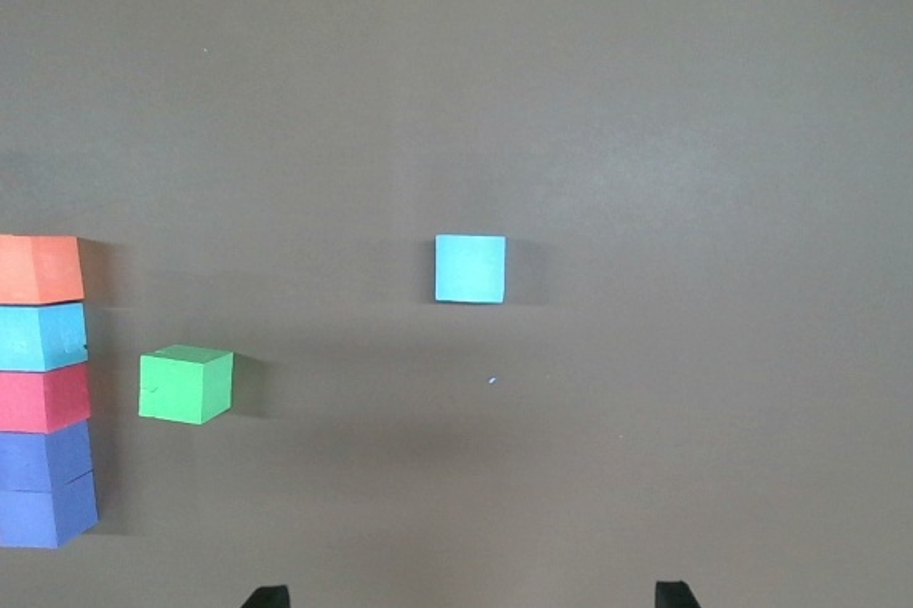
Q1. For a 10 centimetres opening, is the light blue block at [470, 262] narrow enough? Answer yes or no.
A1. Yes.

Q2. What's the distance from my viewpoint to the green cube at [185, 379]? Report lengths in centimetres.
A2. About 57.2 centimetres.

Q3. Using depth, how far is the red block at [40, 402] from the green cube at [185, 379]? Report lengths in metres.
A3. Close to 0.151 metres.

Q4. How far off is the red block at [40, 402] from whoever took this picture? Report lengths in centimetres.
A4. I'd say 58.7 centimetres.

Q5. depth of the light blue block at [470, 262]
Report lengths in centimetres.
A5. I'd say 55.0 centimetres.

